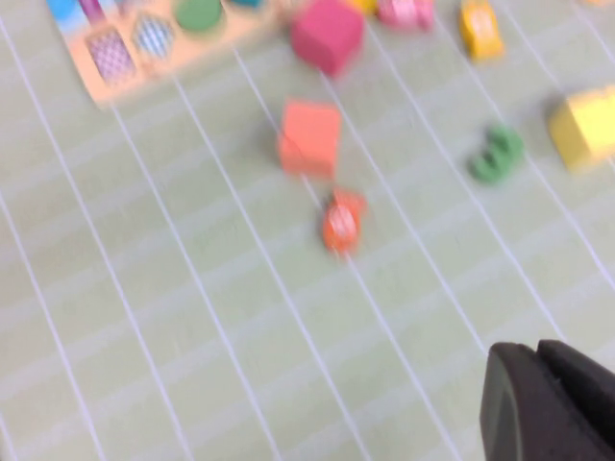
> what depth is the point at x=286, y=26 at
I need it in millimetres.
It's about 441 millimetres away.
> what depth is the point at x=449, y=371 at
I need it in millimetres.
It's about 369 millimetres away.
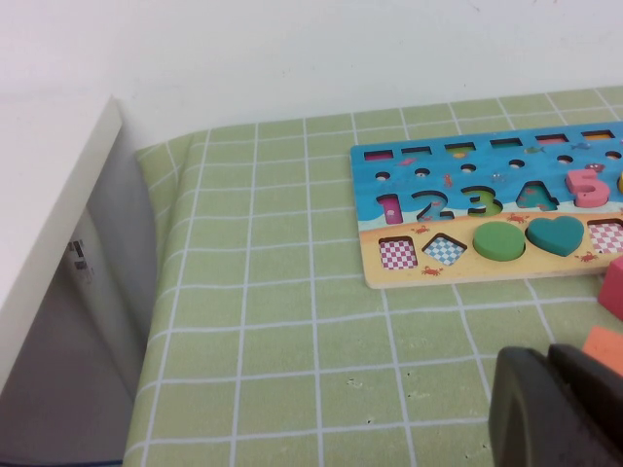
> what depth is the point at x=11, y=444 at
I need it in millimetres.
It's about 750 millimetres away.
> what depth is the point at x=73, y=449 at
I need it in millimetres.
It's about 779 millimetres away.
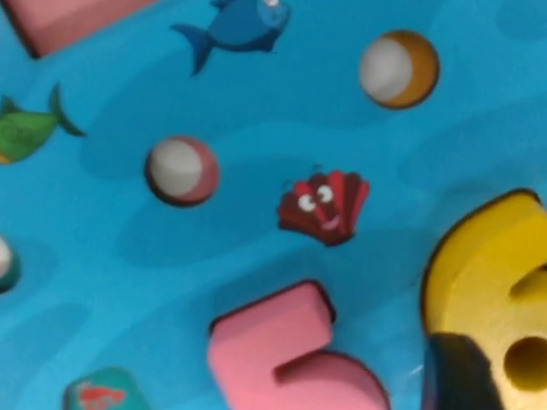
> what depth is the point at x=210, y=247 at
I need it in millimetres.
It's about 151 millimetres away.
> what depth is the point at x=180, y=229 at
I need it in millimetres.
It's about 150 millimetres away.
